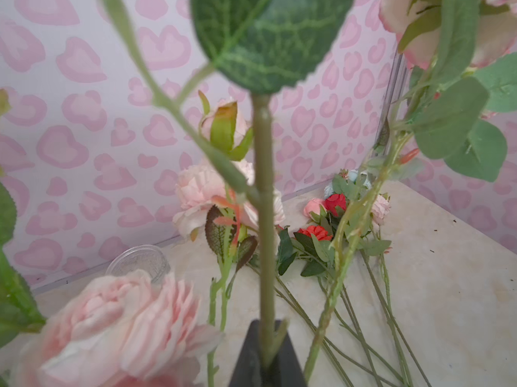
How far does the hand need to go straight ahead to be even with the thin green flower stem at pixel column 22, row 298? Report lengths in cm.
Something like 2.7 centimeters.
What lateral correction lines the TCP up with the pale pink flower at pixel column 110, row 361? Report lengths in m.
It's 0.051 meters to the left.
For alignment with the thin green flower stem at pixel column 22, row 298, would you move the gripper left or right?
Left!
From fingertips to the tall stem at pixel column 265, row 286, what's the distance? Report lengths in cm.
3.4 centimeters in a straight line.
